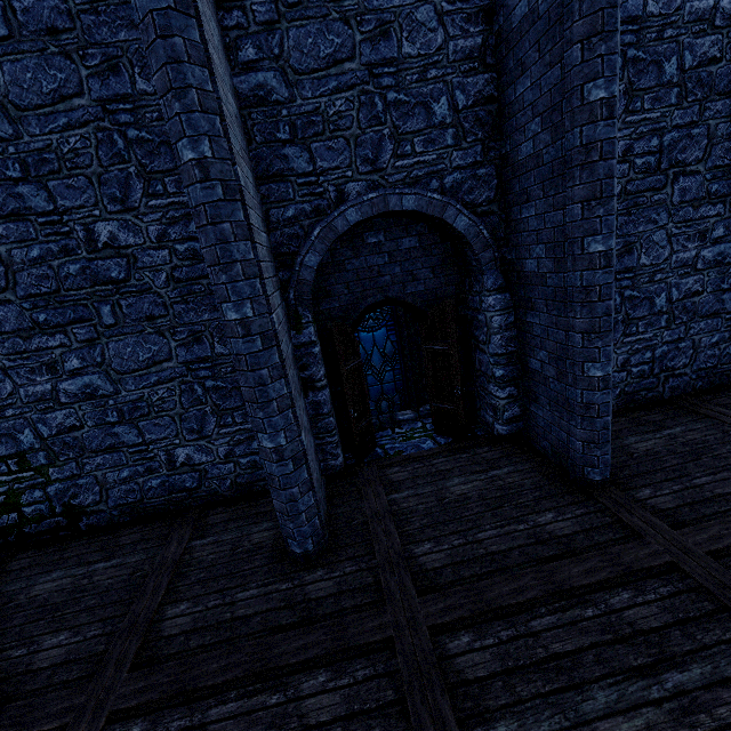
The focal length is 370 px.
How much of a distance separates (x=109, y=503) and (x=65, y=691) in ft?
9.64

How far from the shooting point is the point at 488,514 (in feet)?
16.1

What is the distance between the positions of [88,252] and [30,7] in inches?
110

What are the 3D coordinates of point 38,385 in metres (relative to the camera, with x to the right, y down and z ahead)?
(-4.85, 0.30, 5.41)

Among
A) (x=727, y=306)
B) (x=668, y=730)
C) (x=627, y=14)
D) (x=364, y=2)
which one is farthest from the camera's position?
(x=727, y=306)

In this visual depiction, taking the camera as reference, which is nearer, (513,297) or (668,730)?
(668,730)

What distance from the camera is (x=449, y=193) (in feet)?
17.9

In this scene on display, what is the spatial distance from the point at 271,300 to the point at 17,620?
5087 mm

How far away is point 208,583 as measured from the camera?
15.1 feet

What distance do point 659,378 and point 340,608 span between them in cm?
686

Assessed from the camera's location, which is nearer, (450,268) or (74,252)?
(74,252)

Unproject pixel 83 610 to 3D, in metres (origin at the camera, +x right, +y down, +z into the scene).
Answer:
(-3.48, 3.02, 4.51)

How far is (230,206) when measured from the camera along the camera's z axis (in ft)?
11.7

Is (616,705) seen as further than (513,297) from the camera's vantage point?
No

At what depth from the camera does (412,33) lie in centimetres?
488

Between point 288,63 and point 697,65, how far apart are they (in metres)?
6.03

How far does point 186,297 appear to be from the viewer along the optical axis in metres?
5.36

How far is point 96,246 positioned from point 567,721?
7.16 m

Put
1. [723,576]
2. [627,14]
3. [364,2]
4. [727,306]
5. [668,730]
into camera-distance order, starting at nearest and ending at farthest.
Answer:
1. [668,730]
2. [723,576]
3. [364,2]
4. [627,14]
5. [727,306]

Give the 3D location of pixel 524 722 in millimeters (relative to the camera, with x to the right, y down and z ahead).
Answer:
(1208, 2707, 2771)

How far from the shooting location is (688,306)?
21.4 feet

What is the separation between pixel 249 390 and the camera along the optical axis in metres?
4.04

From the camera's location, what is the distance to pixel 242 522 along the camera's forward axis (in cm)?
562
